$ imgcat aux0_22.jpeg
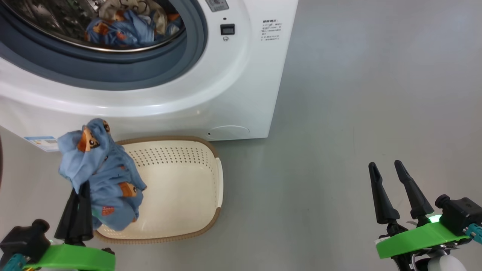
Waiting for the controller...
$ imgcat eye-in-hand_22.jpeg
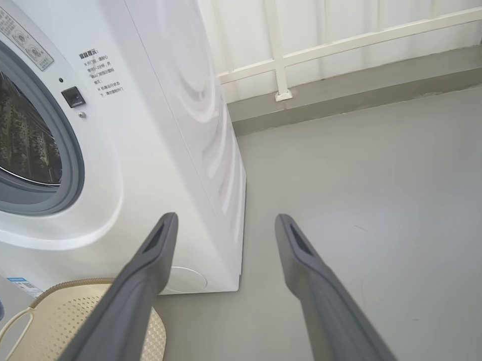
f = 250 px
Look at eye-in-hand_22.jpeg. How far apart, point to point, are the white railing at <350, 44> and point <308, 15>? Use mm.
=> 185
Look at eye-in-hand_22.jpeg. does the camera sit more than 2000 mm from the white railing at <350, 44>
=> nope
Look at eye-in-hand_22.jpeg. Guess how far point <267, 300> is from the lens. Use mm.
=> 466
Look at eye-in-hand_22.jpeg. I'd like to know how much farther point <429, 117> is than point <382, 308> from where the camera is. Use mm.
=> 357
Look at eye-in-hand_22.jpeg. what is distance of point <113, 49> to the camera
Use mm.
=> 216
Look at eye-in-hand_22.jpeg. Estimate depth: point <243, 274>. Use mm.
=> 526
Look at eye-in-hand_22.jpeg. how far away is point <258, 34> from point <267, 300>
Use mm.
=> 856
